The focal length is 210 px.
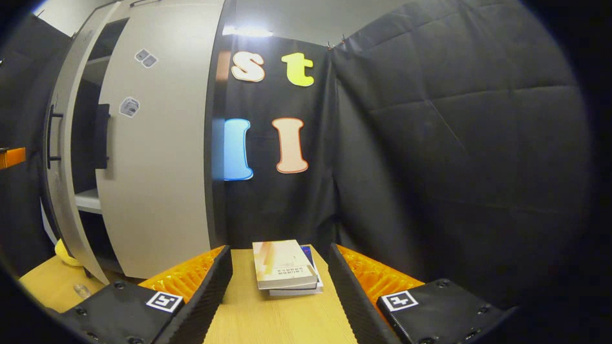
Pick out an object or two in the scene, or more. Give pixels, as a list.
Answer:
- cloth wall (461,137)

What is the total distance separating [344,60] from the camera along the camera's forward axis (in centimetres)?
103.4

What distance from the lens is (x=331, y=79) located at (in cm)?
113.2

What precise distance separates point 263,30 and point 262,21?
106mm

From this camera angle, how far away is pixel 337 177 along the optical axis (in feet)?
3.625

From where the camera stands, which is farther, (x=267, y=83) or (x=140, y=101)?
(x=267, y=83)

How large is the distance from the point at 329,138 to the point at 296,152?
23.8 centimetres

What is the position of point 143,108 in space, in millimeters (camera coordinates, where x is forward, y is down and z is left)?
(295, -143, 322)

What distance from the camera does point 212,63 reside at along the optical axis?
0.342 m

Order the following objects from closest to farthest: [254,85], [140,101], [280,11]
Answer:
[140,101] → [254,85] → [280,11]

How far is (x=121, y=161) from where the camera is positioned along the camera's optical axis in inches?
11.63

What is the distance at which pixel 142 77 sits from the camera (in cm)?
27.7

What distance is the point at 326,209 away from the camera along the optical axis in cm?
111.8

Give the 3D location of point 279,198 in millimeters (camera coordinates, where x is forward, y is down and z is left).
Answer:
(990, 150, 128)

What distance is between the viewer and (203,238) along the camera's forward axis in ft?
1.315

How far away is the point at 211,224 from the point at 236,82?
0.780 meters

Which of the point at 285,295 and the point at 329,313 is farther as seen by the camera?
the point at 285,295

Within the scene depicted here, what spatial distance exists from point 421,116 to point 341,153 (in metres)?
0.504
